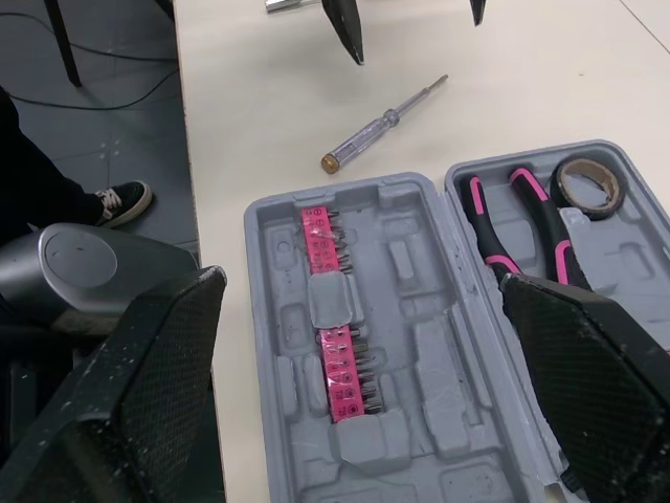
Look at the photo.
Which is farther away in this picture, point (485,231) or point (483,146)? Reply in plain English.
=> Point (483,146) is further away.
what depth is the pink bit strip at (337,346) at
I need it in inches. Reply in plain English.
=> 8.6 in.
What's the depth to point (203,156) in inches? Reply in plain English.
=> About 12.0 in from the camera.
